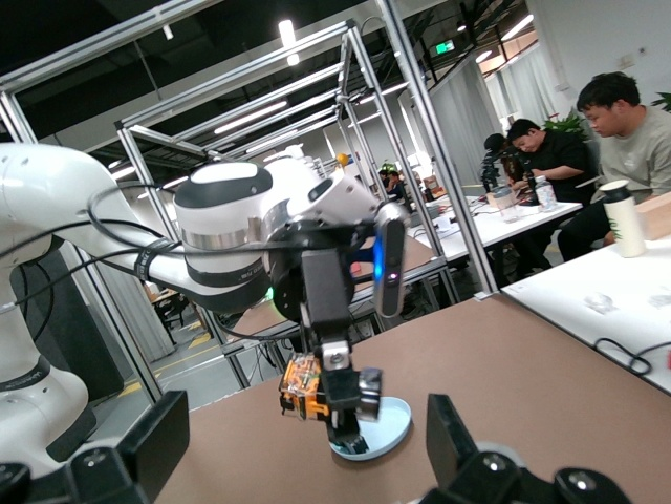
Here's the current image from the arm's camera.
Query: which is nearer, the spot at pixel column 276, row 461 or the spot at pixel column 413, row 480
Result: The spot at pixel column 413, row 480
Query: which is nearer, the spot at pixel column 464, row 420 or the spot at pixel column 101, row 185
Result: The spot at pixel column 101, row 185
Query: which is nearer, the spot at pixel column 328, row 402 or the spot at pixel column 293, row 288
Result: The spot at pixel column 328, row 402
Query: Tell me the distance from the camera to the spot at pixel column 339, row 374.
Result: ~35.1 centimetres
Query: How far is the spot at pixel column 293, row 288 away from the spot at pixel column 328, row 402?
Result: ~12.5 centimetres
